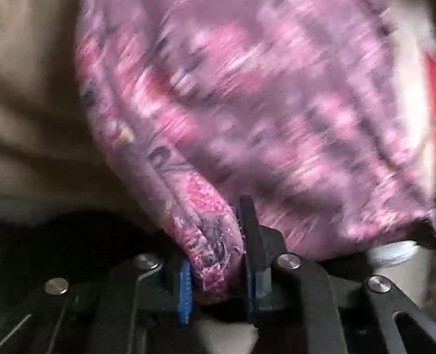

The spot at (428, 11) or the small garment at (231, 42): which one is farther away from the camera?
The spot at (428, 11).

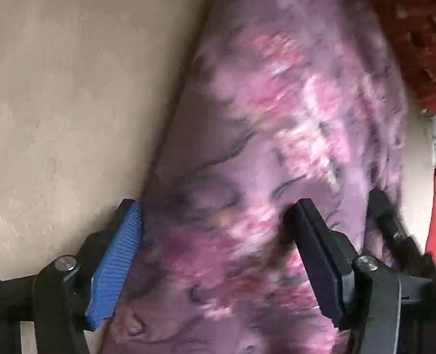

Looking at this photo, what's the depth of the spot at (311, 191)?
13.5 cm.

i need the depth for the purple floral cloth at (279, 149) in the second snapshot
12.4 cm.

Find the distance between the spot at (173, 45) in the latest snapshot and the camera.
13.9 cm.

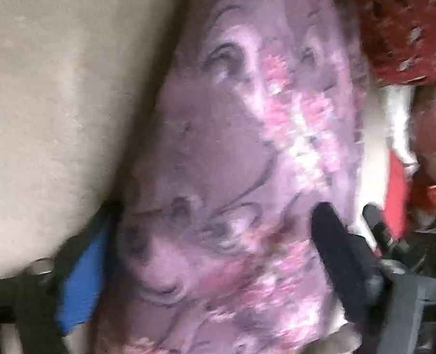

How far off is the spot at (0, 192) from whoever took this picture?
7.6 cm.

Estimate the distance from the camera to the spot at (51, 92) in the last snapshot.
8.5 cm.

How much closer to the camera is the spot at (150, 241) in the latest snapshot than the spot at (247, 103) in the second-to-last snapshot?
2.8 cm.

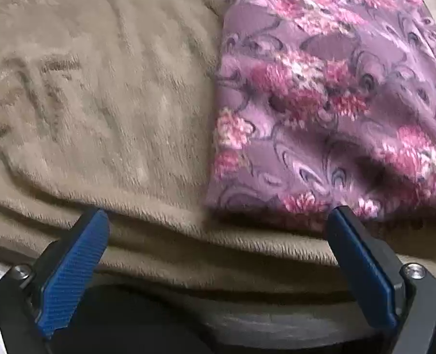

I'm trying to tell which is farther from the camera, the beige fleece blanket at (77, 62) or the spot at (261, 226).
The beige fleece blanket at (77, 62).

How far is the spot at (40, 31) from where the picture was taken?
23.1 cm.

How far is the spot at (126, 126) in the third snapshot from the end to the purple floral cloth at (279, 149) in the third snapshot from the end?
6.8 cm.

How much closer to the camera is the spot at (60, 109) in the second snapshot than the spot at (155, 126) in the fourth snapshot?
9.0 cm.

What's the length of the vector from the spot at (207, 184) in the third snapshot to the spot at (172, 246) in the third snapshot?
2.4 cm.

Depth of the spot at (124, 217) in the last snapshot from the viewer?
18.6 cm.

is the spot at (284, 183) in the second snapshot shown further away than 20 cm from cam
No.

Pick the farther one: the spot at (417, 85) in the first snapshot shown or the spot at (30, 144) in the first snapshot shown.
The spot at (417, 85) in the first snapshot shown.

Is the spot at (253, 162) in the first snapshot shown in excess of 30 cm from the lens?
No.

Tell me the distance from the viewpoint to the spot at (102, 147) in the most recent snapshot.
19.7 cm.

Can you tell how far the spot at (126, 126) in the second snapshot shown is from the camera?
12.8 cm.

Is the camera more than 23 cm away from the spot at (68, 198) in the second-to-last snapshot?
No.

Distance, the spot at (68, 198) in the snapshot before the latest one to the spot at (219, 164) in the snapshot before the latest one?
5.3 cm.

